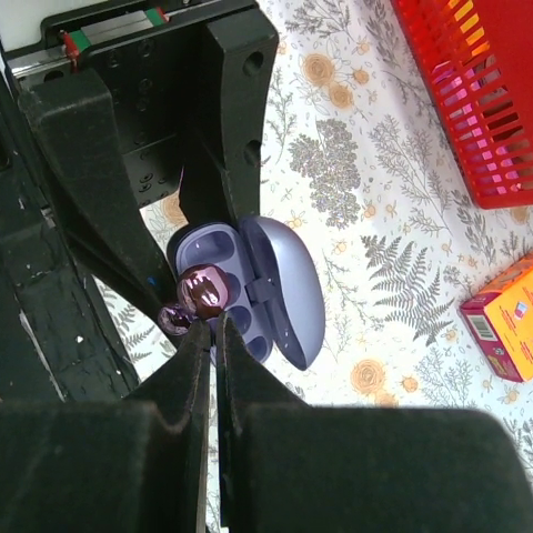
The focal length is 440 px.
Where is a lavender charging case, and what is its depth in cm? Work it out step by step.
Position in the image: (277, 305)
Opposite edges: (210, 224), (321, 347)
Size in the image = √((321 − 210)² + (347 − 224)²) = 166 px
Physical size ≈ 6.0 cm
Depth = focal length × physical size ÷ size in the image = 440 × 6.0 ÷ 166 = 15.9 cm
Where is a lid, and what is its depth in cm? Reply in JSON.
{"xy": [287, 285], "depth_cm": 14.7}
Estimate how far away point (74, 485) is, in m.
0.031
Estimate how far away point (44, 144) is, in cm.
11.4
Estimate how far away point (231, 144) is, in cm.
15.3
